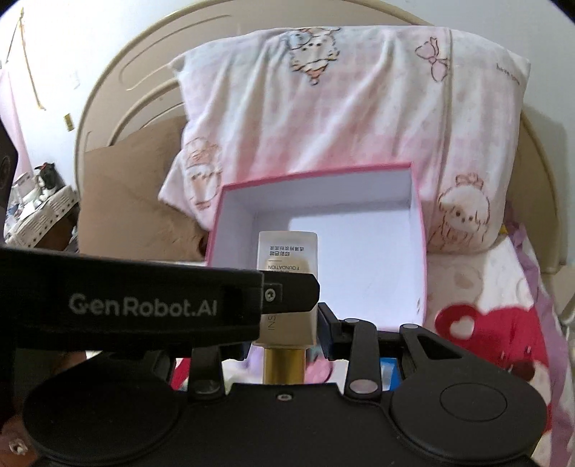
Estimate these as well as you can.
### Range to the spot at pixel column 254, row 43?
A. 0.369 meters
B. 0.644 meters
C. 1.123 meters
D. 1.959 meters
A.

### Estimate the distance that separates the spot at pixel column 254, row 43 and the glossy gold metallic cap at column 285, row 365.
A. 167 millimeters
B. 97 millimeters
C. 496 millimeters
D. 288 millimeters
C.

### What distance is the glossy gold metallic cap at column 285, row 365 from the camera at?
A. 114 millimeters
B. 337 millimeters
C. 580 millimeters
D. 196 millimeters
A.

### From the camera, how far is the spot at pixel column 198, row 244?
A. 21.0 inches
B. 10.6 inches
A.

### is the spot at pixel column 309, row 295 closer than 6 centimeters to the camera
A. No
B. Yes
A.

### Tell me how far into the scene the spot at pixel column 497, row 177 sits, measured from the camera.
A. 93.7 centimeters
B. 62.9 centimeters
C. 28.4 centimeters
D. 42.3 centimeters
C.

